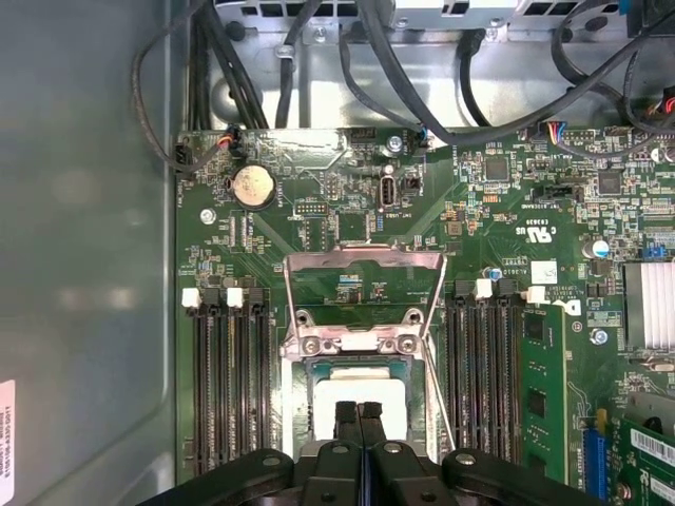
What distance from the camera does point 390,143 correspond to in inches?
8.30

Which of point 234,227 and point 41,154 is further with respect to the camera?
point 234,227

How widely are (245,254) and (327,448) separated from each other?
11.8 cm

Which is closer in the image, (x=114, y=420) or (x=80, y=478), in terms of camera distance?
(x=80, y=478)

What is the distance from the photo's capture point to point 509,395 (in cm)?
20.2

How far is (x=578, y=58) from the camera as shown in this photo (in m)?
0.229

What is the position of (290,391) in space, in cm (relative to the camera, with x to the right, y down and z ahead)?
(-2.2, 6.5, 20.4)

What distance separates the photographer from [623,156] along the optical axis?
0.212 meters

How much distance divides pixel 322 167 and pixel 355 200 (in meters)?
0.024

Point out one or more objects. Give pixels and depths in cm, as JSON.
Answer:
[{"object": "cpu cover", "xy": [365, 256], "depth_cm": 20.7}, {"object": "green motherboard", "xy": [496, 226], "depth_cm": 21.0}]

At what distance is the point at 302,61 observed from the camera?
0.228 metres

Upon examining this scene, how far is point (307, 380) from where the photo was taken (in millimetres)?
203

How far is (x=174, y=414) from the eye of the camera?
205 mm

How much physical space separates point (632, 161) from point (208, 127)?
0.222 meters

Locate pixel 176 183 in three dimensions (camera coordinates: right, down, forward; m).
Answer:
(-0.080, -0.037, 0.210)

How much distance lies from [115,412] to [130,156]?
99 mm

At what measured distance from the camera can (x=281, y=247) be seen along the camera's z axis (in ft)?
0.685

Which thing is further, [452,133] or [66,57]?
[452,133]
